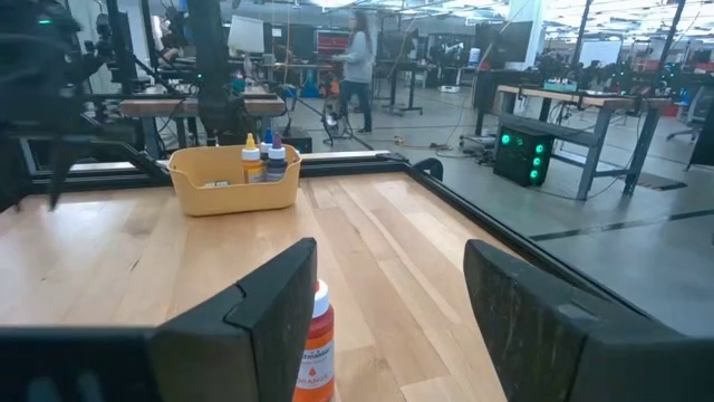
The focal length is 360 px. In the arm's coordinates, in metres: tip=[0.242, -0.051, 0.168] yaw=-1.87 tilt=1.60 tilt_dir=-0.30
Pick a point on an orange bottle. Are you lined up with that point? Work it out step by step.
Orange bottle: at (316, 375)
Going straight down, the gripper lands: below the image
Gap right in the image ≈ -0.035 m
Gap up in the image ≈ 0.100 m
Image right, in the arm's axes = (cos(yaw), sin(yaw)) = (cos(-1.87), sin(-1.87)) = (-0.295, -0.956)
Image up, in the arm's axes = (-sin(yaw), cos(yaw)) = (0.956, -0.295)
Move = gap right · image right + gap up · image up = -0.035 · (-0.295, -0.956) + 0.100 · (0.956, -0.295) = (0.106, 0.004) m
Goal = tip + move = (0.242, -0.051) + (0.106, 0.004) = (0.348, -0.047) m
Distance to move = √(0.106² + 0.004²) = 0.106 m
Lined up (within 0.02 m)? 0.106 ≥ 0.02, so no
